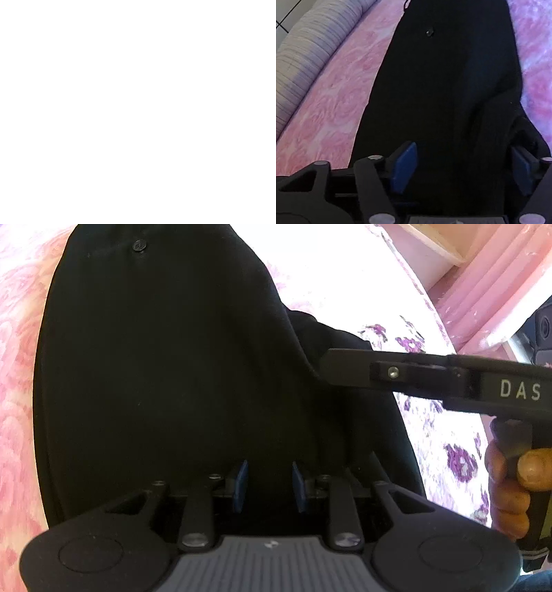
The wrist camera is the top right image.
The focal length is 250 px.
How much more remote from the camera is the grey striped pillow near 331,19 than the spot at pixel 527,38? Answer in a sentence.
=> Subtracting the depth of the spot at pixel 527,38 from that of the grey striped pillow near 331,19 gives 0.488 m.
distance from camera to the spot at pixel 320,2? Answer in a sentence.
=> Relative to the camera, the spot at pixel 320,2 sits at a depth of 0.819 m.
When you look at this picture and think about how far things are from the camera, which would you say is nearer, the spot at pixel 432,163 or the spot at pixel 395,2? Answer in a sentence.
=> Comparing the spot at pixel 432,163 with the spot at pixel 395,2, the nearer to the camera is the spot at pixel 432,163.
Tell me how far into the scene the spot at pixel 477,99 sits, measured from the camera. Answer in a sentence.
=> The distance between the lens and the spot at pixel 477,99 is 0.175 m.
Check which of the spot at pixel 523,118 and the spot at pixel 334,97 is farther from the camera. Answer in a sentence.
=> Looking at the spot at pixel 523,118 and the spot at pixel 334,97, the one further back is the spot at pixel 334,97.
